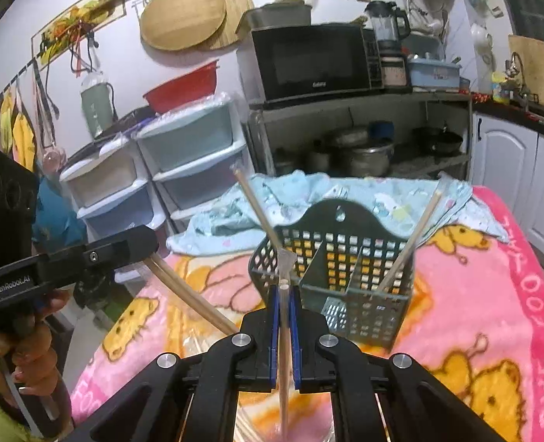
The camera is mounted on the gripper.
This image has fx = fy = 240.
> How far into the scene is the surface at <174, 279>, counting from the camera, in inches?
The surface at <174, 279> sits about 5.5 inches away.
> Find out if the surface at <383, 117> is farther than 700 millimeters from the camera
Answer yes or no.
yes
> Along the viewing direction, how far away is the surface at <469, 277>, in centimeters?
Somewhere near 27.3 centimeters.
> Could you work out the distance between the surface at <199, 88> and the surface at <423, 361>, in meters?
Just about 0.857 meters.
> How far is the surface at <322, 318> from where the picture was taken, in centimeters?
Around 9.1 centimeters.
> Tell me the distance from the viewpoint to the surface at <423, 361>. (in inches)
8.0 inches or so.
